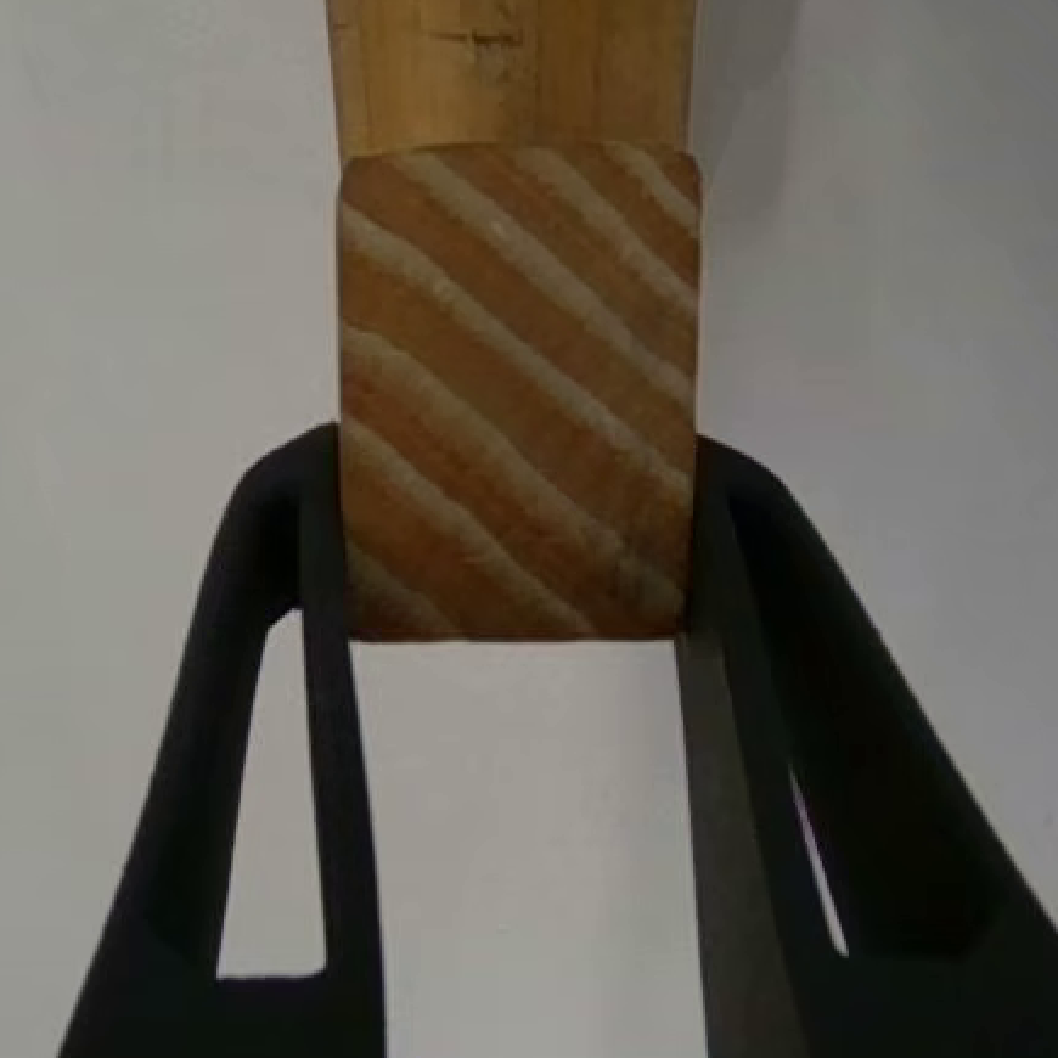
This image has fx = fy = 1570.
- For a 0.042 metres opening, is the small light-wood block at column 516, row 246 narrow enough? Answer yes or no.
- Yes
